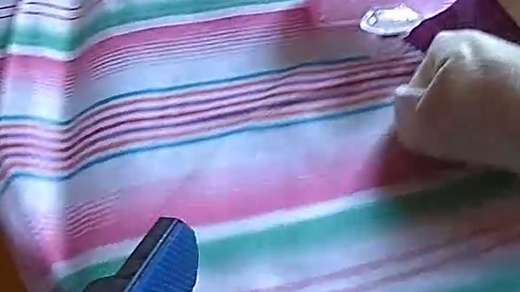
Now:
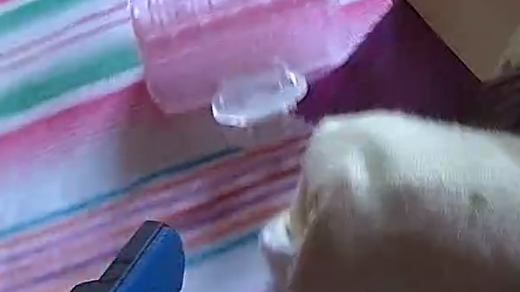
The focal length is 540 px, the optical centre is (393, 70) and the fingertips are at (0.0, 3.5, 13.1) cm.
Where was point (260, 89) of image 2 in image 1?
[391, 19]
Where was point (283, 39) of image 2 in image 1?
out of view
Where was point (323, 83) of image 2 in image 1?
[425, 25]
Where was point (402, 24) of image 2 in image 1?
out of view
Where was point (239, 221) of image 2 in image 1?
[362, 98]
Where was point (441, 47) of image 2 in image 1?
[501, 11]
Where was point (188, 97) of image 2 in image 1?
[343, 17]
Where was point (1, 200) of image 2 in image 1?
[175, 66]
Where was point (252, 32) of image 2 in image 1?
out of view
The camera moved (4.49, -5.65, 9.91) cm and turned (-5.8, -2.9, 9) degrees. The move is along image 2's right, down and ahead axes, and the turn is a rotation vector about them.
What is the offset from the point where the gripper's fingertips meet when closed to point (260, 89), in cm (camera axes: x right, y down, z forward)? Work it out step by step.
Match in image 1: (391, 19)
Lens distortion: small
With the camera's turn undone = (391, 19) rotated by (5.8, 2.9, -9) degrees = (406, -38)
Parallax in x = 406 - 260 = 146 px
Pixels from centre = 406 - 393 = 13 px
Depth = (focal length · move right - pixels from centre · move ahead) / parallax = (540 · 4.49 - 13 · 9.91) / 146 = (2424.6 - 128.83) / 146 = 2295.77 / 146 = 15.7 cm
Right of the camera = (x - centre x) · depth / focal length = (260 - 393) · 15.7 / 540 = -3.9 cm
Down from the camera = (y - centre y) · depth / focal length = (89 - 70) · 15.7 / 540 = 0.6 cm
Offset = (right, down, depth) - fingertips = (-3.9, 0.6, 15.7) - (0.0, 3.5, 13.1) = (-3.9, -2.9, 2.6) cm
Between the fingers? no
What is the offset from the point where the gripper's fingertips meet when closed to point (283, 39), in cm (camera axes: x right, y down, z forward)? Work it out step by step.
Match in image 1: out of view, so can't triangulate
Depth by eye ≈ 16.1 cm
Right of the camera = (x - centre x) · depth / focal length = (283 - 393) · 16.1 / 540 = -3.3 cm
Down from the camera = (y - centre y) · depth / focal length = (39 - 70) · 16.1 / 540 = -0.9 cm
Offset = (right, down, depth) - fingertips = (-3.3, -0.9, 16.1) - (0.0, 3.5, 13.1) = (-3.3, -4.4, 3.0) cm
Between the fingers? no
